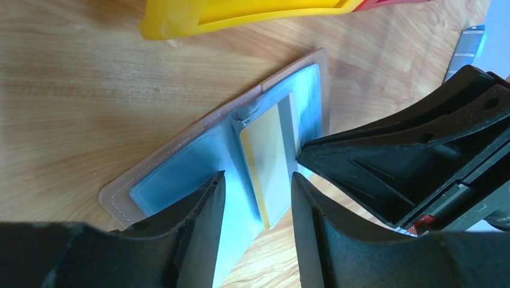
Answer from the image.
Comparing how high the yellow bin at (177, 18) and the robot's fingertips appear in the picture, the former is higher.
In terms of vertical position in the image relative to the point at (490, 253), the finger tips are further up.
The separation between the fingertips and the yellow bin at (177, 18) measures 4 inches.
